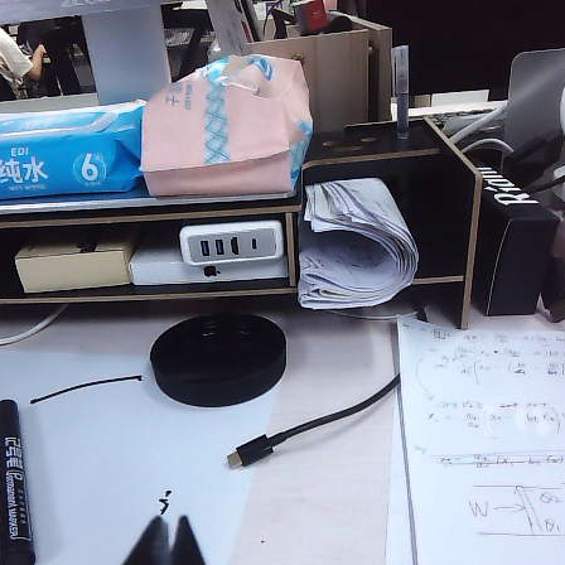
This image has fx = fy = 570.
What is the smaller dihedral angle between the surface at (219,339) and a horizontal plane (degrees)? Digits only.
9
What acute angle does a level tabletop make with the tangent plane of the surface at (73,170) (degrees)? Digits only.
83
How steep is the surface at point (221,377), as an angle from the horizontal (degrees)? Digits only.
12
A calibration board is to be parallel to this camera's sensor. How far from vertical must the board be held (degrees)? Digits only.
26
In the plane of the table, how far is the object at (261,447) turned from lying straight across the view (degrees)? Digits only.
33
